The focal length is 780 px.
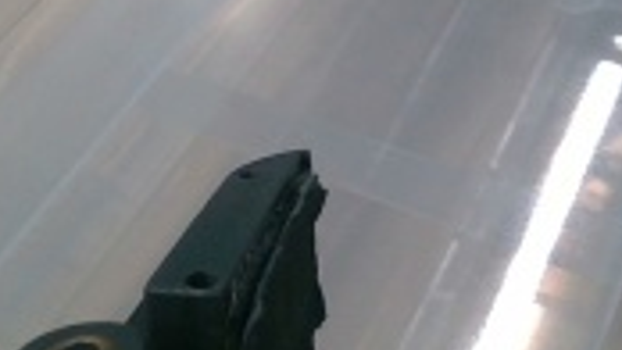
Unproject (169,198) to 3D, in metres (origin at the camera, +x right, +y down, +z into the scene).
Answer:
(-0.060, 0.010, 0.356)

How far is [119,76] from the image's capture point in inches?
16.10

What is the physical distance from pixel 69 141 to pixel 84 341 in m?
0.334

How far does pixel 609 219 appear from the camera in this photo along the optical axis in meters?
0.289

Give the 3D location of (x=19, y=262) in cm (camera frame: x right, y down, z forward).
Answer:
(-12.4, 3.8, 36.0)

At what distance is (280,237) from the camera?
0.289 ft

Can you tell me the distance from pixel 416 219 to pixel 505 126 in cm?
5.7

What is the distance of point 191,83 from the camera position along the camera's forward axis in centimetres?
39.2

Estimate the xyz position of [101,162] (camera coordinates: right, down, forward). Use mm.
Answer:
(-95, -6, 380)

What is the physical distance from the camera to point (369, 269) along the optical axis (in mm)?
309

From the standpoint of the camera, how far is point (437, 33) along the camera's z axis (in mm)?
366

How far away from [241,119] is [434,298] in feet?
0.433

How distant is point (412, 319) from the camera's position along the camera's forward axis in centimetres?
29.2

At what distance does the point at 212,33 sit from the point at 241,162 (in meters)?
0.086

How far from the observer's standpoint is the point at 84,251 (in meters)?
0.353

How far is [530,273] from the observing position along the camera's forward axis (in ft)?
0.942
